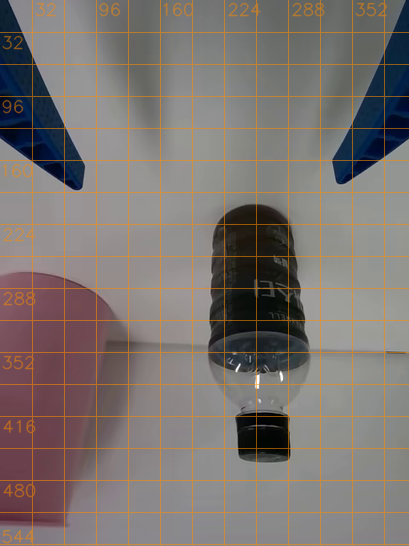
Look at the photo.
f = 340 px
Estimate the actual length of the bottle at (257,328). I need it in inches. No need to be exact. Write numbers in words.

Seven inches.

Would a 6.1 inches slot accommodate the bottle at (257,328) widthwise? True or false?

True.

